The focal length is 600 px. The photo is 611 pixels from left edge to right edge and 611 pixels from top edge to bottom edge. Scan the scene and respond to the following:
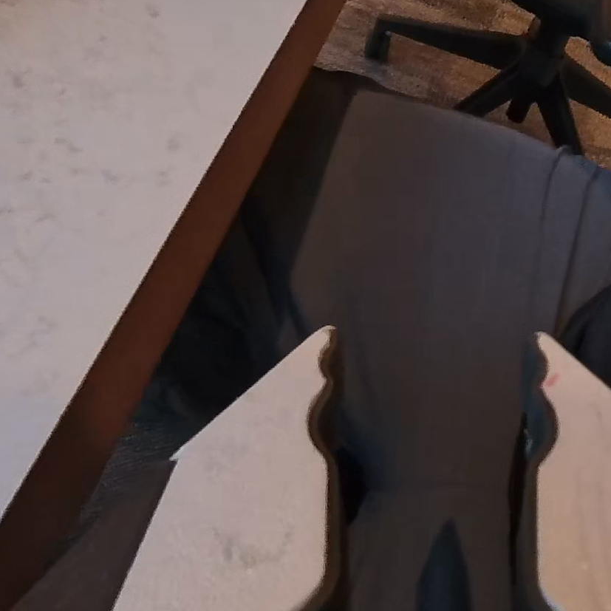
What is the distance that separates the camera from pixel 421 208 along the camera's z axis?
28.6 cm

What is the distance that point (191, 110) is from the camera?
0.173 m

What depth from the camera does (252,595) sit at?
71 millimetres

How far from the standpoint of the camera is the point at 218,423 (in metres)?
0.104

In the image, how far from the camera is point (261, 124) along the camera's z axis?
0.640 ft

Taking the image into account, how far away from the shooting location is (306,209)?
28.4 cm

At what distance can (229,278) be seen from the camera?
284mm

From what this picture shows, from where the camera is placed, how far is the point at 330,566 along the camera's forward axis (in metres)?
0.073

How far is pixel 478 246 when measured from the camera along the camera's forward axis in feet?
0.903
